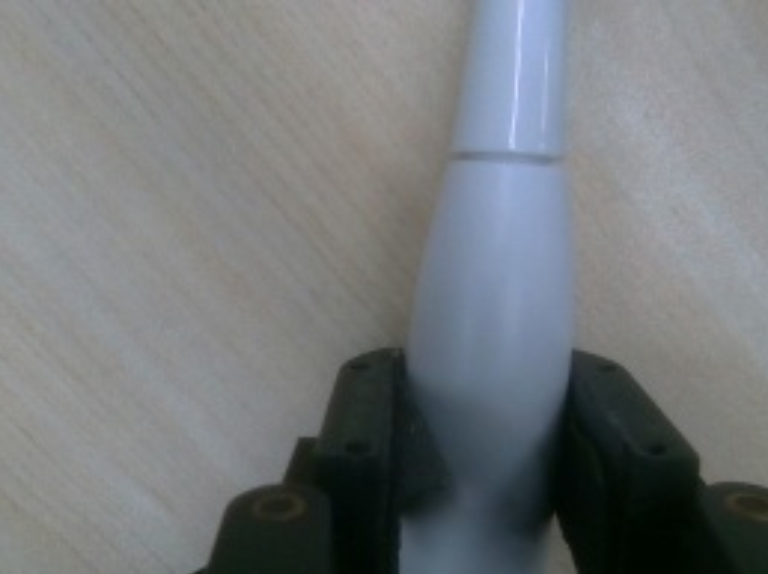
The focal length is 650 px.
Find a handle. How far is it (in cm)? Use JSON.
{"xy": [498, 281], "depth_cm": 8.1}
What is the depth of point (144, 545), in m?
0.12
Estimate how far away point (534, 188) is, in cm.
8.0
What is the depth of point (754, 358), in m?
0.11
